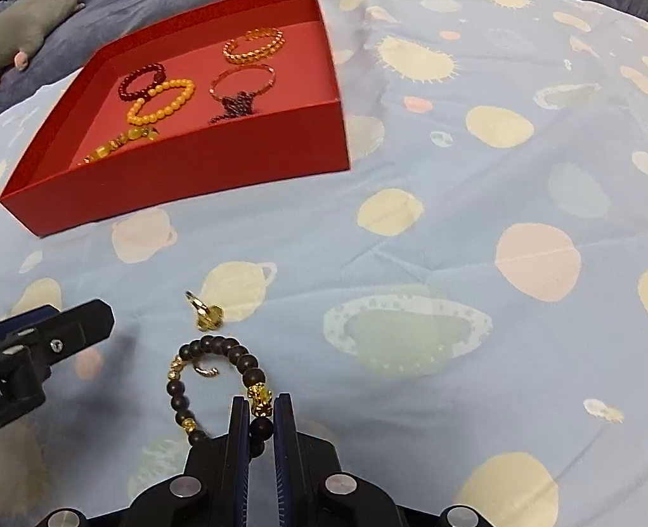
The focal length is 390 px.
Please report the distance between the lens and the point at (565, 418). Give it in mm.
133 millimeters.

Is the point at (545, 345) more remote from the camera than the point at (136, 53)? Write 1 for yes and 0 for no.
0

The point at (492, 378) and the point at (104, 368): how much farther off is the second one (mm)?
29 millimeters.

